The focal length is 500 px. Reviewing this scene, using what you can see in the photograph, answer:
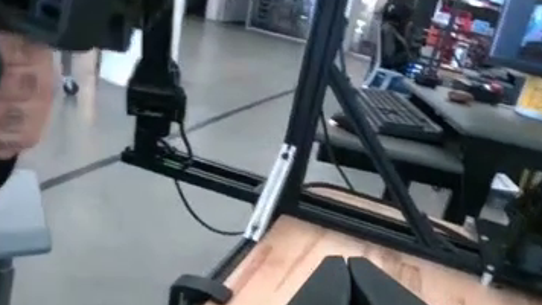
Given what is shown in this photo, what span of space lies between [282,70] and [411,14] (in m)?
1.75

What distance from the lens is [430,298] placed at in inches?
23.58

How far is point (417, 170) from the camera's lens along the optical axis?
0.99 metres

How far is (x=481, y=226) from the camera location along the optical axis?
78.4 cm

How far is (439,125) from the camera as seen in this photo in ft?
3.68

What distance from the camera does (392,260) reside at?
2.228ft

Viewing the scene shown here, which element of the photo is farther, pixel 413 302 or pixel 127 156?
pixel 127 156

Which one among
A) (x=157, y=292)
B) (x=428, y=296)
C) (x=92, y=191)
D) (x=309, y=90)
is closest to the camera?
(x=428, y=296)

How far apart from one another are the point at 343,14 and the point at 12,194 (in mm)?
597

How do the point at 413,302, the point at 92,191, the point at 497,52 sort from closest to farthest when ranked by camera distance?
the point at 413,302, the point at 497,52, the point at 92,191

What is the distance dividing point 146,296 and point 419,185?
1.29 meters

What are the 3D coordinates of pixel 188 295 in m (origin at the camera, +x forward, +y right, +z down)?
(0.517, -0.086, 0.150)

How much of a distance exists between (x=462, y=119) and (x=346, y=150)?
0.29m

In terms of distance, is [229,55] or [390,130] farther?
[229,55]

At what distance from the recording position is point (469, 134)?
3.230 feet

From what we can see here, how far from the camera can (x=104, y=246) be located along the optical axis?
87.96 inches

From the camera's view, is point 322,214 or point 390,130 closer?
point 322,214

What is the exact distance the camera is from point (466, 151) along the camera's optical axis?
39.09 inches

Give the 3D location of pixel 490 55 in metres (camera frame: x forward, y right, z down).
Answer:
(1.403, 0.629, -0.275)

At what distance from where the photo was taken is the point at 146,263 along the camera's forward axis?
2.17m

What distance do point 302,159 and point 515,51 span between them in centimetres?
86.3

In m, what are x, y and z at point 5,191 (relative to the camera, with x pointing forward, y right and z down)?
(0.831, -0.432, 0.065)

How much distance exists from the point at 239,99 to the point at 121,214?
1.90 meters
